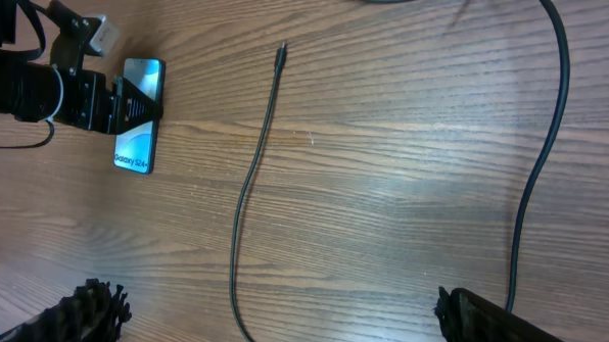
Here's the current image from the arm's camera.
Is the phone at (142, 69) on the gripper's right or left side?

left

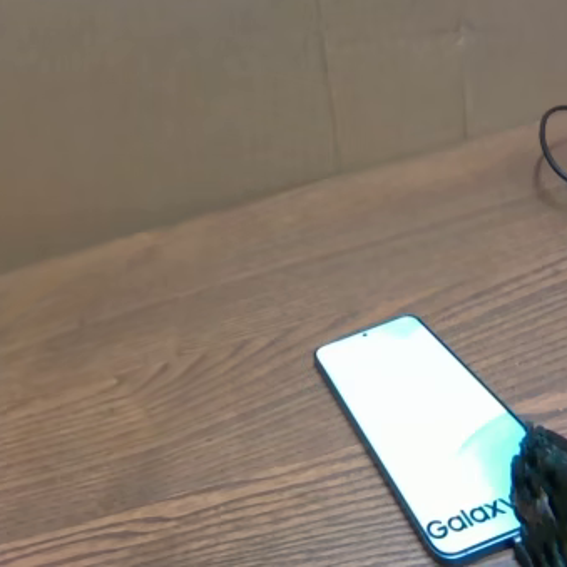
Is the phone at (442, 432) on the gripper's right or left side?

right

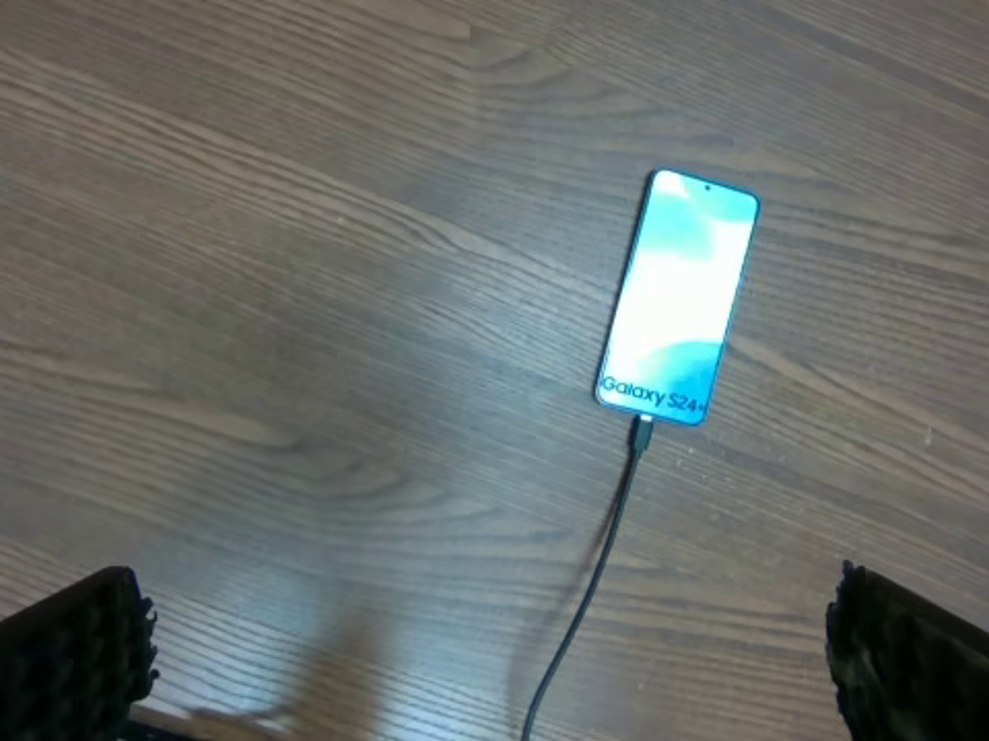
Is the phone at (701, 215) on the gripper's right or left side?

right

